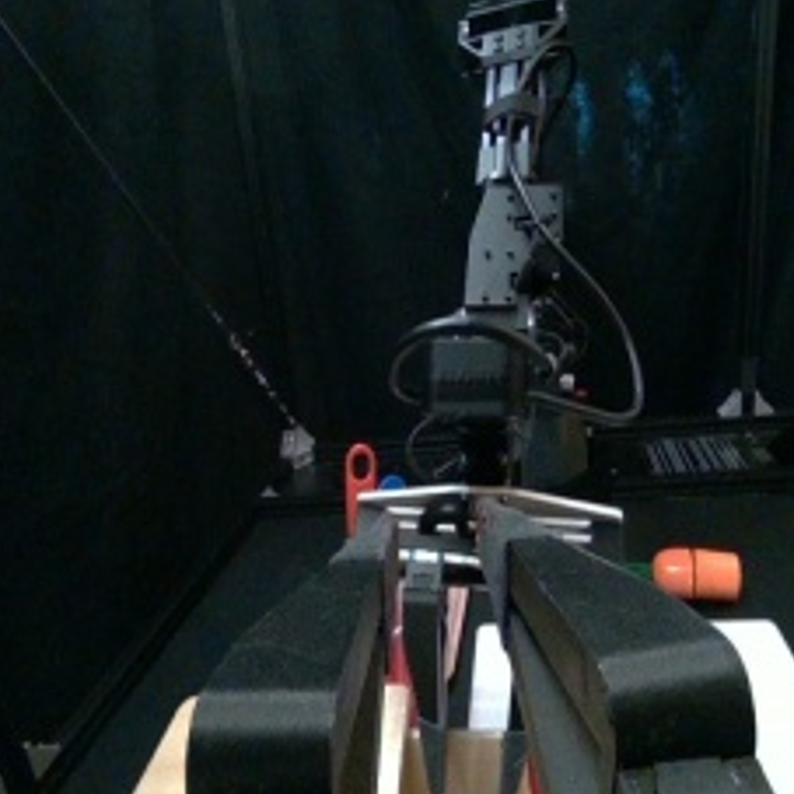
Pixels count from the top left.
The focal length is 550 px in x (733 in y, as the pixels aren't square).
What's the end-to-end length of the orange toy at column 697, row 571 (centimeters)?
7.8 centimeters, roughly.
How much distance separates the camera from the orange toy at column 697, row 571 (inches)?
Around 20.4 inches.
